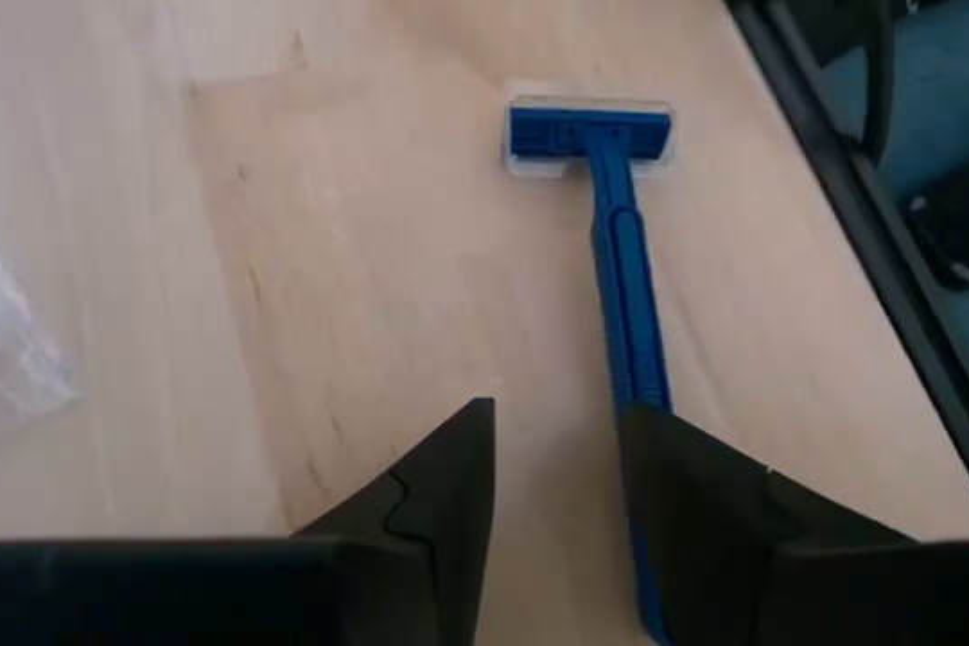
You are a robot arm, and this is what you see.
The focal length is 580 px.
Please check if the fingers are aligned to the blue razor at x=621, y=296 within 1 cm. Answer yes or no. no
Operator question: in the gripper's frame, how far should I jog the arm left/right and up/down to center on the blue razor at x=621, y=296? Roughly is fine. 1 cm to the right, then 2 cm up
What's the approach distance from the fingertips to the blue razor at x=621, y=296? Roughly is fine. 2 cm
